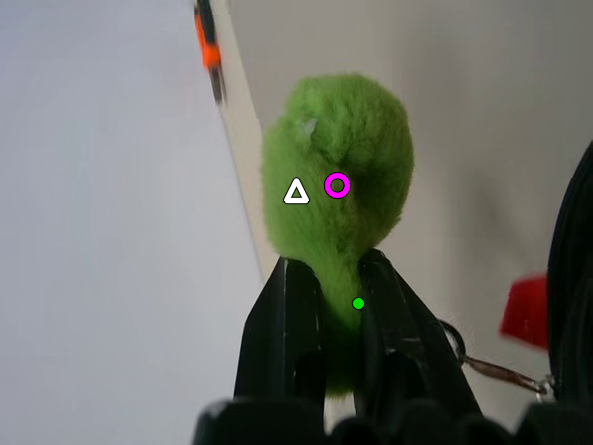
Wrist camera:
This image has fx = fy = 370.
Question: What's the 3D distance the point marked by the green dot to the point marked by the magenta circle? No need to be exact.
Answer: approx. 2cm

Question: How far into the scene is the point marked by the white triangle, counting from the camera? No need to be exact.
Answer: approx. 7cm

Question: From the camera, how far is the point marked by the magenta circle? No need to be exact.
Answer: approx. 7cm

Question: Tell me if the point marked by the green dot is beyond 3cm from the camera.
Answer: yep

